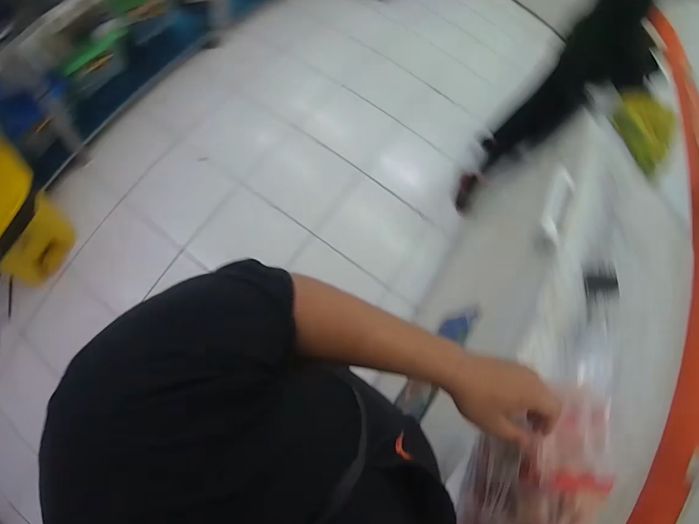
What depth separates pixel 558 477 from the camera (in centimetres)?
40.7

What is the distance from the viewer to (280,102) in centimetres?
166.5

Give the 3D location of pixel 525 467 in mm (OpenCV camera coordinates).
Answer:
(277, 319, 470)

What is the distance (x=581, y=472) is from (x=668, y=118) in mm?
1238

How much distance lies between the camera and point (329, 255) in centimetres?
146.4

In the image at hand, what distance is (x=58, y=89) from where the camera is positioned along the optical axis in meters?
1.019

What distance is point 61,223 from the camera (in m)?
1.187

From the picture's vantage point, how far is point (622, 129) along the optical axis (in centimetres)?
96.8

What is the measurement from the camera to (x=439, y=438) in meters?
0.736

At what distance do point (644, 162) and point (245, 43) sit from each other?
74.91 inches

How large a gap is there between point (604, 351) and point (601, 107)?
87.7cm

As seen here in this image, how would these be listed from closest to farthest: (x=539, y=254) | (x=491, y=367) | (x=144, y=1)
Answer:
(x=491, y=367) → (x=539, y=254) → (x=144, y=1)

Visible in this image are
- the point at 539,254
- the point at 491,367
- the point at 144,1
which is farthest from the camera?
the point at 144,1

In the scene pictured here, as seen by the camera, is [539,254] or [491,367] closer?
[491,367]

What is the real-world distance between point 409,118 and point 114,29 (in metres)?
1.495

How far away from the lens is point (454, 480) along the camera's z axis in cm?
63.0

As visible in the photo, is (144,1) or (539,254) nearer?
(539,254)

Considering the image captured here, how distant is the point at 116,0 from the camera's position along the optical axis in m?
1.034

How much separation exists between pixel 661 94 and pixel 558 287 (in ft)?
3.190

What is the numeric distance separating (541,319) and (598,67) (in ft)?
3.611

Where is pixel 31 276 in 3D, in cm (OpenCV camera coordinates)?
(-128.2, 6.8, 110.2)

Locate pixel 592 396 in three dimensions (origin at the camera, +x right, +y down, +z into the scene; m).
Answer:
(0.362, 0.200, 0.441)
